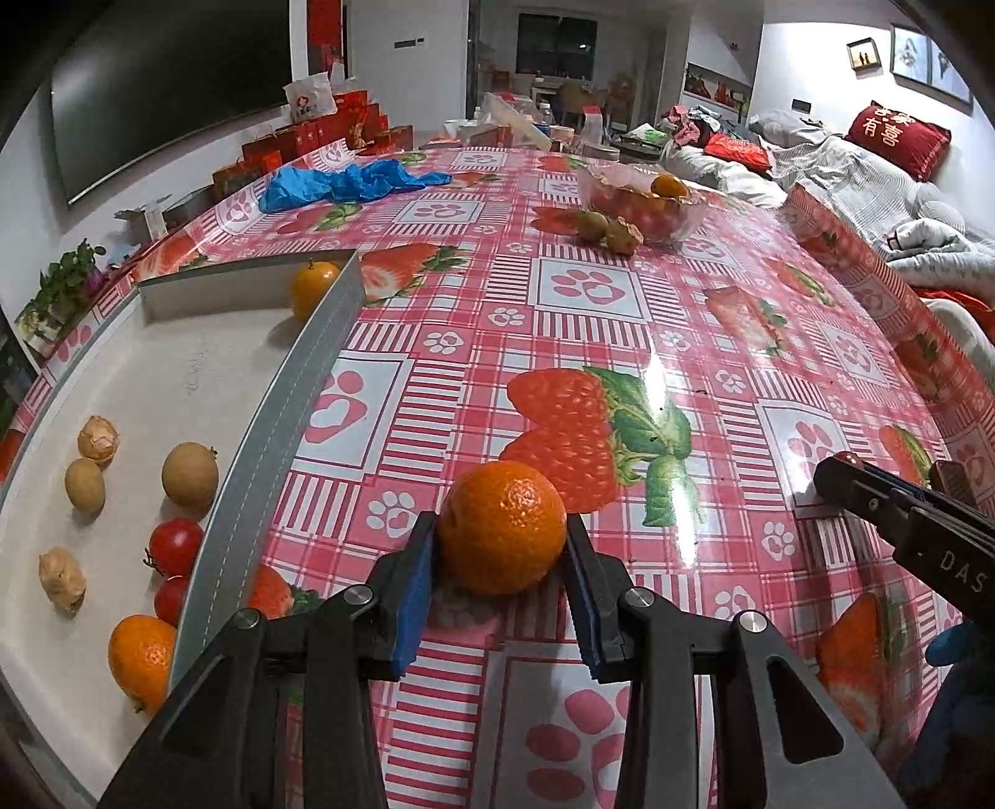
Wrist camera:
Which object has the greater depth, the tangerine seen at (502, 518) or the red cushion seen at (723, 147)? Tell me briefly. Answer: The farther one is the red cushion.
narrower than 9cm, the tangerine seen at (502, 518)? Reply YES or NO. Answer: YES.
